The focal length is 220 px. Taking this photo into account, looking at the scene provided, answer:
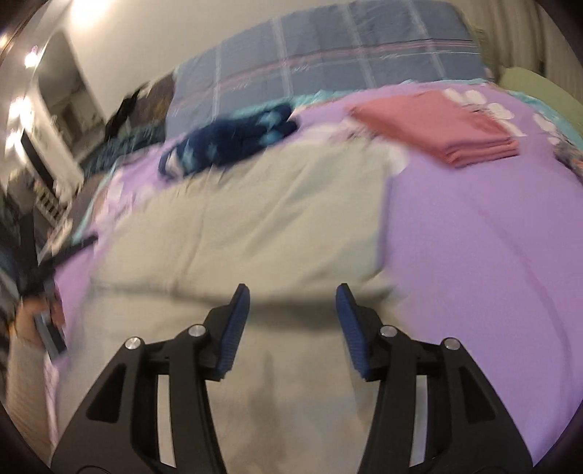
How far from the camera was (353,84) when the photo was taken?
0.683 meters

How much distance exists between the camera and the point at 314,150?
0.962 ft

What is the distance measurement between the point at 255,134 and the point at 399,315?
343 mm

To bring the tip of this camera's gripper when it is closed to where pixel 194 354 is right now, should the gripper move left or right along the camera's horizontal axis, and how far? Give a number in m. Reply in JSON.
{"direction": "left", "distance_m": 0.035}

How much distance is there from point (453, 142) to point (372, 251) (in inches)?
6.76

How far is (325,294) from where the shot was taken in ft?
0.495

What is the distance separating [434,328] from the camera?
108 mm

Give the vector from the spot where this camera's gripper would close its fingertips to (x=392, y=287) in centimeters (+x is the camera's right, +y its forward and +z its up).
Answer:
(6.4, 0.2, 0.0)

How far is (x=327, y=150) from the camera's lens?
11.14 inches

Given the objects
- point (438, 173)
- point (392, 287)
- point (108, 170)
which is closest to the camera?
point (392, 287)

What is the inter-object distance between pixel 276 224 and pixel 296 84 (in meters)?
0.749

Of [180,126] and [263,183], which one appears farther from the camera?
[180,126]

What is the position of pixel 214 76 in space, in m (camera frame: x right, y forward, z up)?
(-0.351, 0.794, 0.704)

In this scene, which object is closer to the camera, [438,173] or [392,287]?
[392,287]

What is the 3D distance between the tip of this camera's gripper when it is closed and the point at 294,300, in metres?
0.030

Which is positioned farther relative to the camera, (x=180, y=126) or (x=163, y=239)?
(x=180, y=126)

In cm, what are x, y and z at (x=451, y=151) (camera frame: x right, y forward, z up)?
(17.7, 19.1, 8.8)

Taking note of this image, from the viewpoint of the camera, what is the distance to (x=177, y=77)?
857 millimetres

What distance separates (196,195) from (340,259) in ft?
0.804

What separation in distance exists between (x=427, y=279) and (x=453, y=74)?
0.943 m

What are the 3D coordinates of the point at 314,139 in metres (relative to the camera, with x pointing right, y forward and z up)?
(0.035, 0.329, 0.144)

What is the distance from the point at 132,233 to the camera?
0.322 meters

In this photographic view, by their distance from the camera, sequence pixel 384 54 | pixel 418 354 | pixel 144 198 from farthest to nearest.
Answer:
pixel 384 54 → pixel 144 198 → pixel 418 354

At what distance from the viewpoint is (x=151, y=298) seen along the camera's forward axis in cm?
20.2

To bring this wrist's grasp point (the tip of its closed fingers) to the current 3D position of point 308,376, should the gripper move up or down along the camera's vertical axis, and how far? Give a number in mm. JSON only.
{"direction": "down", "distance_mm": 52}

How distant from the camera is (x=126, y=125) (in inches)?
40.67

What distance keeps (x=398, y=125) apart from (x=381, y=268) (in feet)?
0.706
